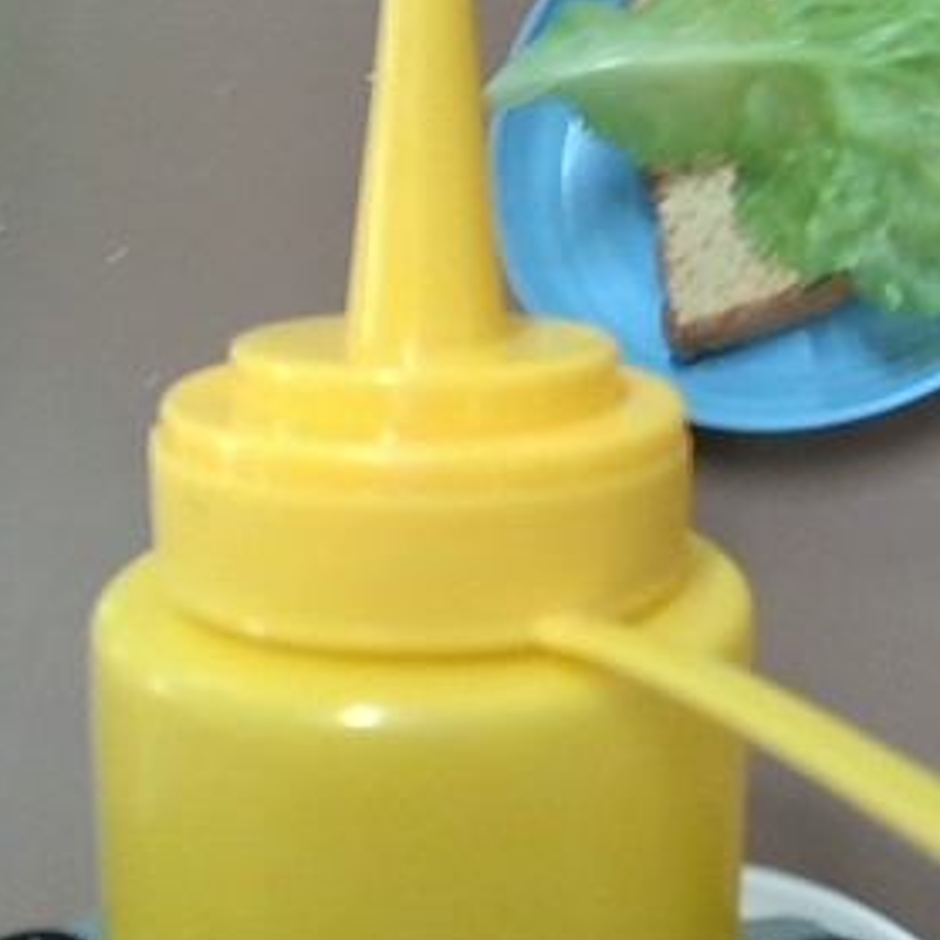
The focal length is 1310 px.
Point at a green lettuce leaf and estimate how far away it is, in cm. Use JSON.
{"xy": [918, 120], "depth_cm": 34.3}
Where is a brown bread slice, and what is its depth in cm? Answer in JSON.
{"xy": [721, 289], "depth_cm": 37.3}
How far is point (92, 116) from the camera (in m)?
0.538
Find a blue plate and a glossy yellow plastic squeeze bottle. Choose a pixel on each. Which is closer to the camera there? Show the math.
Blue plate: pixel (573, 211), depth: about 41.3 cm
Glossy yellow plastic squeeze bottle: pixel (420, 857), depth: about 8.1 cm
Depths: 8.1 < 41.3
Closer to the camera: glossy yellow plastic squeeze bottle
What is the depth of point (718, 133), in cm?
37.0
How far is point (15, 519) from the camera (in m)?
0.495
